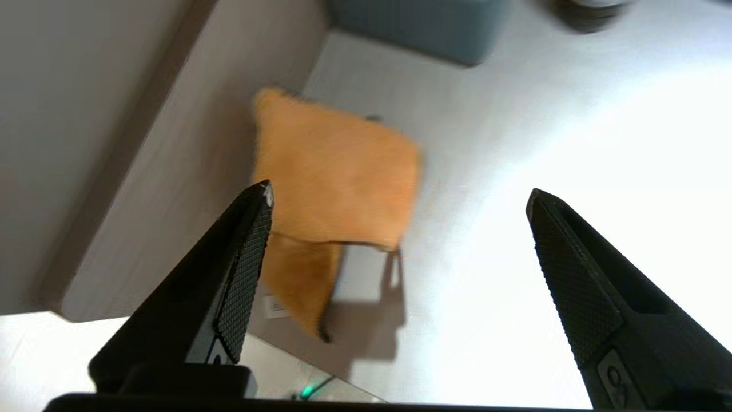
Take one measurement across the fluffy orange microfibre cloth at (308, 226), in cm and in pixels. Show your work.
True span ≈ 17.3 cm
Edges: (282, 304), (347, 113)
Apparent span = √((347 - 282)² + (304 - 113)²) = 202 px
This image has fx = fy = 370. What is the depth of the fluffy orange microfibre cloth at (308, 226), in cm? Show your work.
Distance = focal length × true span / apparent span = 370 × 17.3 / 202 = 31.7 cm
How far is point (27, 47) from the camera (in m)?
0.166
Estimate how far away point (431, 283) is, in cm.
33.1
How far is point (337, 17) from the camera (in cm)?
36.9
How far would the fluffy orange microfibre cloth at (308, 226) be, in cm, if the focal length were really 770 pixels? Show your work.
Distance = focal length × true span / apparent span = 770 × 17.3 / 202 = 65.9 cm
